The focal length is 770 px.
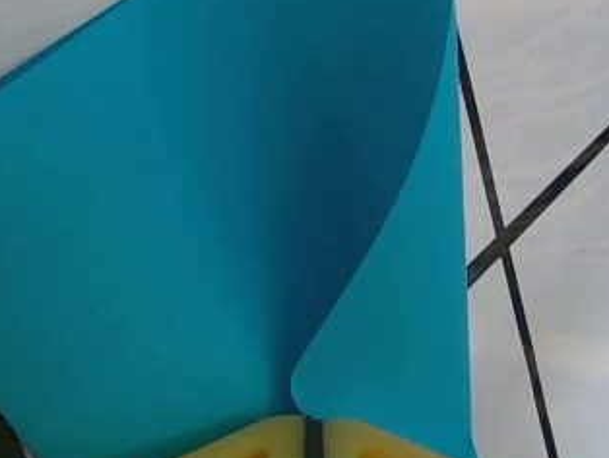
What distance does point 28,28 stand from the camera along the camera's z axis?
3.01 inches

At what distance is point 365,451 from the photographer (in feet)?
0.272

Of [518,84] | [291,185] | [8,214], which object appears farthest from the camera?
[518,84]

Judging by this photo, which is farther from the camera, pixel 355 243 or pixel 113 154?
pixel 355 243

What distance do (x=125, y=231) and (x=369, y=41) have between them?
0.041m

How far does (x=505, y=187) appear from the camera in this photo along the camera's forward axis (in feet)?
0.495

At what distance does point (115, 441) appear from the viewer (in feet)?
0.266

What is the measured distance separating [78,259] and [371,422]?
4.9 cm

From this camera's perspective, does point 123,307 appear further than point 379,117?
No

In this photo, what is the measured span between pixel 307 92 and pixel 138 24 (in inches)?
0.90

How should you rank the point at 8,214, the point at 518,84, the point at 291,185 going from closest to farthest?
the point at 8,214, the point at 291,185, the point at 518,84

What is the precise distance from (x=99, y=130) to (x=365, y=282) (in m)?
0.043

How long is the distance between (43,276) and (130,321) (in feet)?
0.036

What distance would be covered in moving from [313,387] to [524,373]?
7.3 cm

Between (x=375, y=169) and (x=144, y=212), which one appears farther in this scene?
(x=375, y=169)

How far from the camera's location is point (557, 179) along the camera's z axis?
0.556 feet

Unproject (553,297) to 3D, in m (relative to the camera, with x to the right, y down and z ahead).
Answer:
(0.054, 0.015, 0.167)

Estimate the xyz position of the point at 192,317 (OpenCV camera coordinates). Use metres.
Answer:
(-0.012, 0.010, 0.086)

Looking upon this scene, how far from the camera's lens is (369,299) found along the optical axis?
106 mm

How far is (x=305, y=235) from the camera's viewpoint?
0.317 feet

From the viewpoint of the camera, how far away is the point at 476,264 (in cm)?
14.2

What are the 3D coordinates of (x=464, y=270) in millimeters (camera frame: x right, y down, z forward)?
(25, 6, 123)

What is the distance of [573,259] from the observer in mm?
175
